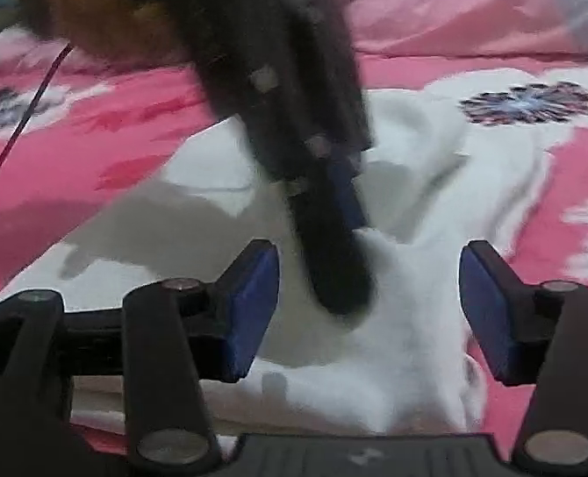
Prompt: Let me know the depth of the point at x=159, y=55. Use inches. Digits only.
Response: 9.5

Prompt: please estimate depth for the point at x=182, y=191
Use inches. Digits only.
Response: 13.0

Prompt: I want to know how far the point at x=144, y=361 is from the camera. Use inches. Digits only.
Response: 3.1

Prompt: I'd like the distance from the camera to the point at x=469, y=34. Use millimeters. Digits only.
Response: 657

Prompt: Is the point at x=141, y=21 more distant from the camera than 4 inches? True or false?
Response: true

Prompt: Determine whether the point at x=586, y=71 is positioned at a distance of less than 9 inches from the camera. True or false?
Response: false

